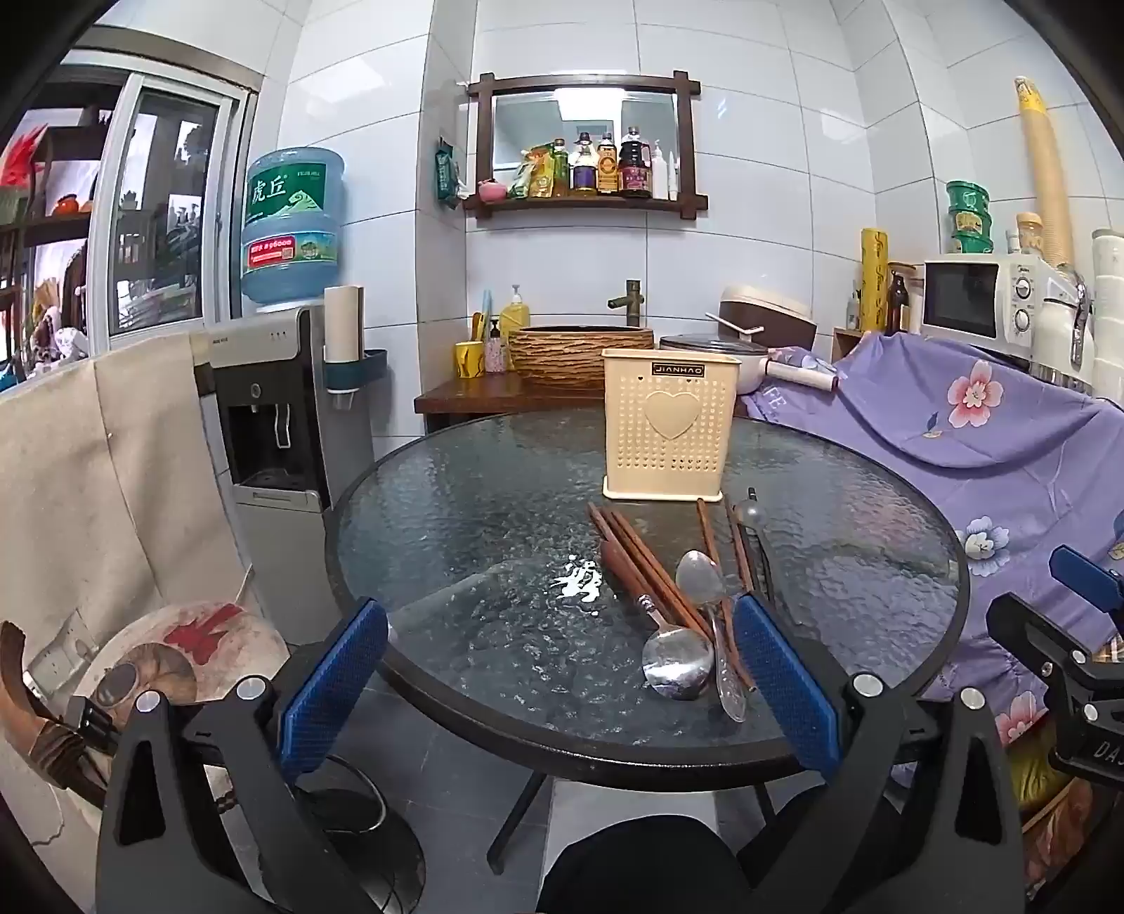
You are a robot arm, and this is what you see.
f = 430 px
Grasp planning: width of the cream perforated utensil holder?
A: 13 centimetres B: 6 centimetres C: 3 centimetres D: 28 centimetres
A
